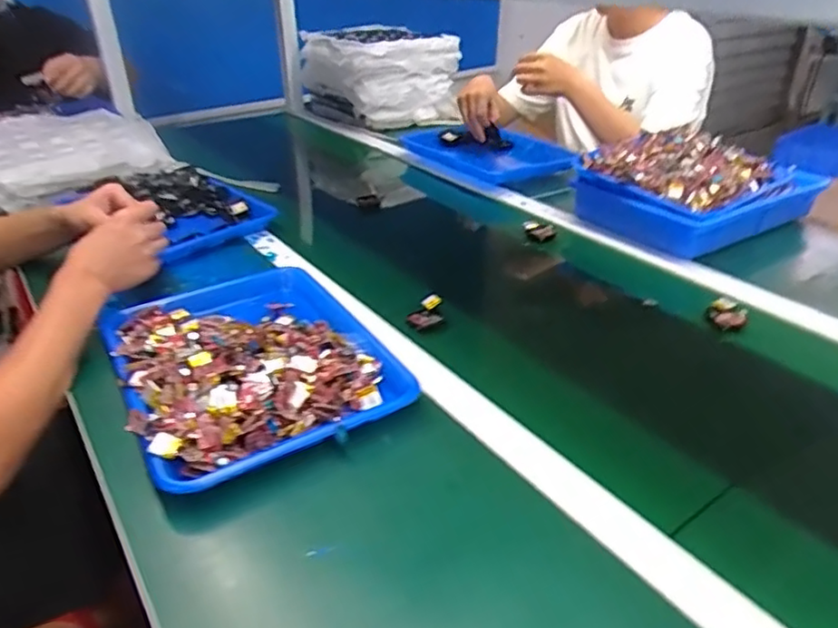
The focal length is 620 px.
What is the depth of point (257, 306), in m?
0.653
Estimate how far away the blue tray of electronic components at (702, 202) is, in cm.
102.1
